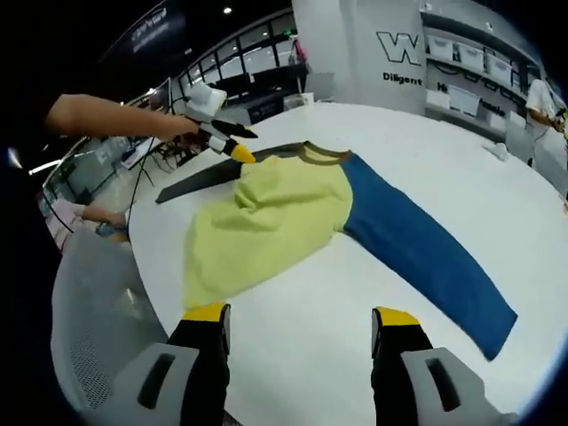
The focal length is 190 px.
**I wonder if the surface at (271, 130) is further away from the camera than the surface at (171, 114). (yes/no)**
Yes

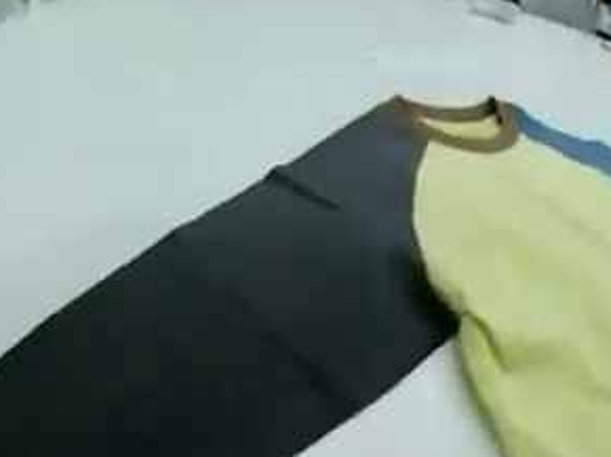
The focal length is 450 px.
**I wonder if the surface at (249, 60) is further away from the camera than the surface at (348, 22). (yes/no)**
No

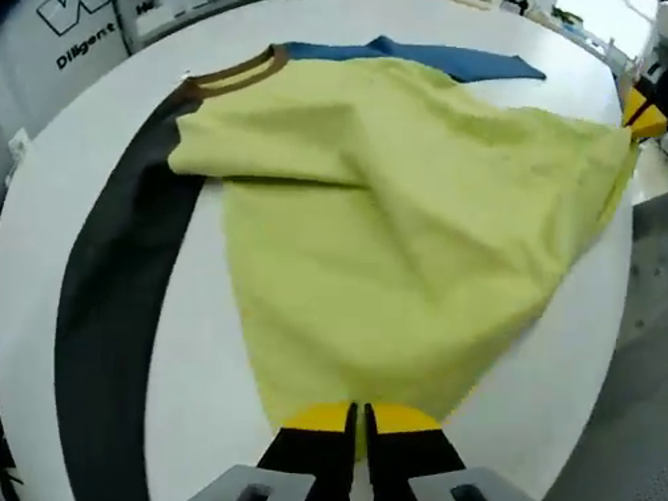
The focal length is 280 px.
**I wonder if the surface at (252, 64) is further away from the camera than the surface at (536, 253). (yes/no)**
Yes

